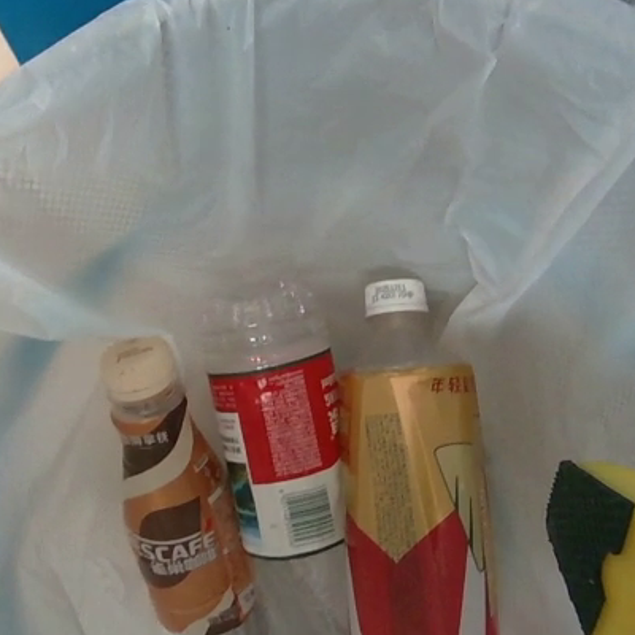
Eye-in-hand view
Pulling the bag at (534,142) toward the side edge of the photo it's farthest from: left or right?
left
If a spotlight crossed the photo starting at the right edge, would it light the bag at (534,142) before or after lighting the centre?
before
